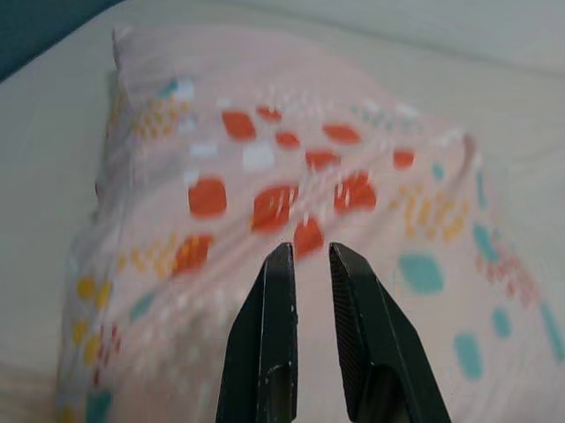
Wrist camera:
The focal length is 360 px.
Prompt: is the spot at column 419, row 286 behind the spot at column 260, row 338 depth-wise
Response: yes

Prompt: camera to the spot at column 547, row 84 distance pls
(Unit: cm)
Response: 80.8

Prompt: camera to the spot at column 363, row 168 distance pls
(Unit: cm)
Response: 27.0

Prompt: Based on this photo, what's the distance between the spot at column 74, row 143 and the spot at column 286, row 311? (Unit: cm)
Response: 52.7

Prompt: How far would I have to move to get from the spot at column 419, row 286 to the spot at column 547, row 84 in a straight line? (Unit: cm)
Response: 85.1

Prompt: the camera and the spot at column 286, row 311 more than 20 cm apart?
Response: no

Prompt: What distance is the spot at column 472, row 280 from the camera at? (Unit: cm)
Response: 22.7

